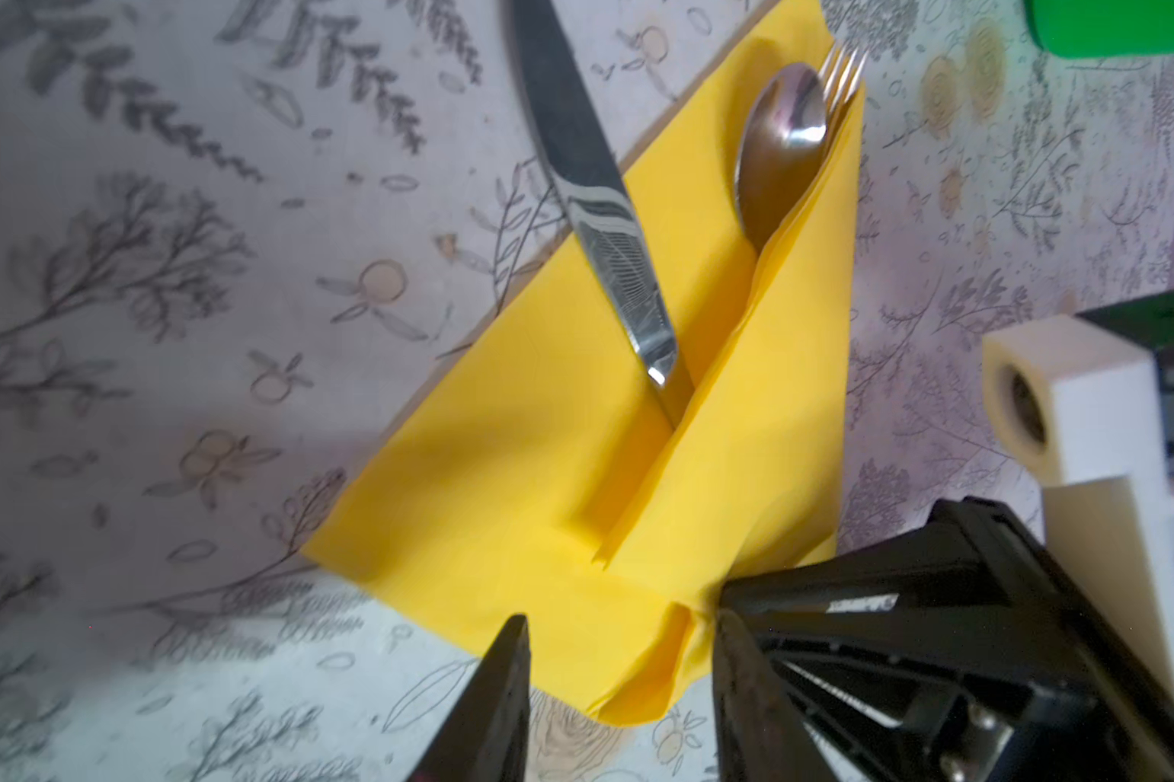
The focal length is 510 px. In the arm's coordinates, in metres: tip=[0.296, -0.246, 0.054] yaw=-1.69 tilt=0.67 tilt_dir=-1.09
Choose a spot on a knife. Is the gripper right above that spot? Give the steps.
Knife: pixel (573, 145)
Where the gripper would land: (530, 549)
Error right in the image ≈ 0.012 m
Error up in the image ≈ 0.093 m
Image right, in the arm's axes = (cos(yaw), sin(yaw)) = (cos(-1.69), sin(-1.69)) = (-0.119, -0.993)
Image up, in the arm's axes = (-sin(yaw), cos(yaw)) = (0.993, -0.119)
Move = error right × image right + error up × image up = 0.012 × (-0.119, -0.993) + 0.093 × (0.993, -0.119) = (0.091, -0.023) m
Goal = tip + move = (0.296, -0.246) + (0.091, -0.023) = (0.387, -0.269) m
Length of the move = √(0.091² + (-0.023)²) = 0.094 m
Lined up (within 0.02 m)? 0.094 ≥ 0.02, so no
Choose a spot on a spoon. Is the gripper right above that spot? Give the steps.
Spoon: pixel (786, 129)
Where the gripper would land: (530, 549)
Error right in the image ≈ 0.074 m
Error up in the image ≈ 0.104 m
Image right, in the arm's axes = (cos(yaw), sin(yaw)) = (cos(-1.69), sin(-1.69)) = (-0.119, -0.993)
Image up, in the arm's axes = (-sin(yaw), cos(yaw)) = (0.993, -0.119)
Move = error right × image right + error up × image up = 0.074 × (-0.119, -0.993) + 0.104 × (0.993, -0.119) = (0.094, -0.086) m
Goal = tip + move = (0.296, -0.246) + (0.094, -0.086) = (0.390, -0.332) m
Length of the move = √(0.094² + (-0.086)²) = 0.127 m
Lined up (within 0.02 m)? 0.127 ≥ 0.02, so no
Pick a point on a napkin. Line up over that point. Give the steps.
Napkin: pixel (537, 501)
Where the gripper would land: (530, 549)
Error right in the image ≈ 0.003 m
Error up in the image ≈ 0.011 m
Image right, in the arm's axes = (cos(yaw), sin(yaw)) = (cos(-1.69), sin(-1.69)) = (-0.119, -0.993)
Image up, in the arm's axes = (-sin(yaw), cos(yaw)) = (0.993, -0.119)
Move = error right × image right + error up × image up = 0.003 × (-0.119, -0.993) + 0.011 × (0.993, -0.119) = (0.011, -0.004) m
Goal = tip + move = (0.296, -0.246) + (0.011, -0.004) = (0.307, -0.250) m
Length of the move = √(0.011² + (-0.004)²) = 0.012 m
Lined up to begin with (within 0.02 m)? 0.012 < 0.02, so yes
